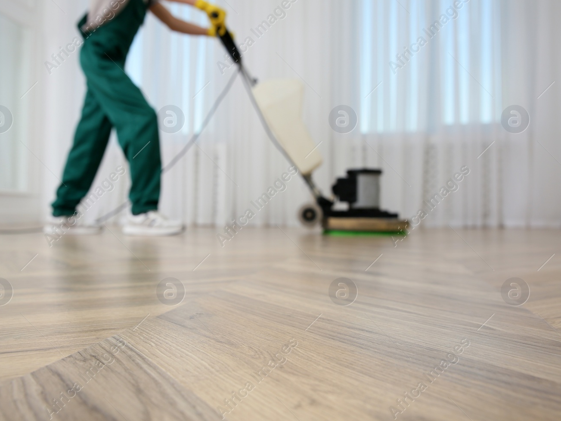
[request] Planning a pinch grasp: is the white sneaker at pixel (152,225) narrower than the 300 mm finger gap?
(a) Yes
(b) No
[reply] (a) Yes
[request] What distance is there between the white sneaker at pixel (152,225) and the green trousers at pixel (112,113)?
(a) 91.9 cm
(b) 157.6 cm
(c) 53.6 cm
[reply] (c) 53.6 cm
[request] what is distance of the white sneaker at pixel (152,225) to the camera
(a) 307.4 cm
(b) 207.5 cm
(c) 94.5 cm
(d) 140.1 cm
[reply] (b) 207.5 cm
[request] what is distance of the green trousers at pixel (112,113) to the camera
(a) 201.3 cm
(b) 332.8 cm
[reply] (a) 201.3 cm
